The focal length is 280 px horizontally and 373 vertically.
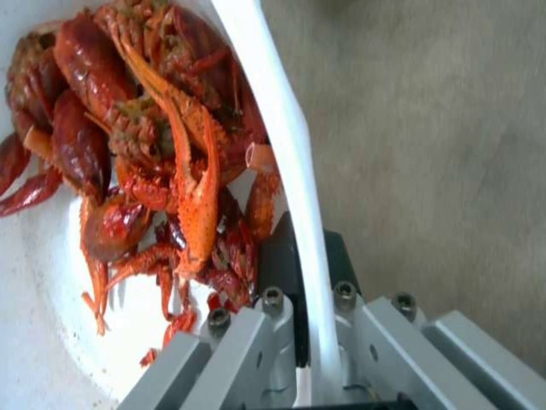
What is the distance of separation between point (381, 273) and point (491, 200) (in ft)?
1.020

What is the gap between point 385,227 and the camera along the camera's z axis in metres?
0.800

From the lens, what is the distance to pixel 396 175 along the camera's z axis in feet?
2.454

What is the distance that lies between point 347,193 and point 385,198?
0.355 feet

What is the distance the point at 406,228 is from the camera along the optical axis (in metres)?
0.772

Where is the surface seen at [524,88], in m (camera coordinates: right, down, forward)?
(0.526, -0.188, 0.580)

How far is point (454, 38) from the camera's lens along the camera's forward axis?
61.0cm

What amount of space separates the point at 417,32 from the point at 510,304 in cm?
56.8

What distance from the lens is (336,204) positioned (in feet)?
2.794

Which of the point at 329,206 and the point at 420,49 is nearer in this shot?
the point at 420,49

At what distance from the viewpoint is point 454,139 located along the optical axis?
2.168 ft

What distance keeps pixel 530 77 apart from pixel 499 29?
98 mm

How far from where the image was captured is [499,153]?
63.1 centimetres

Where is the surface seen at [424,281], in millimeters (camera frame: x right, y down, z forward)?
(428, 159, 787)

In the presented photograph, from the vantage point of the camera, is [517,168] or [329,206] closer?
[517,168]

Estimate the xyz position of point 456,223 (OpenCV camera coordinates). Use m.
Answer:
(0.472, 0.031, 0.712)

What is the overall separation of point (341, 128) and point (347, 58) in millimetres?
138

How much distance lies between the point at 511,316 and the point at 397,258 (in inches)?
11.46

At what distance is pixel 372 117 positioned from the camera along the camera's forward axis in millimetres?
738

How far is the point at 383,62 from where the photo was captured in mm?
693
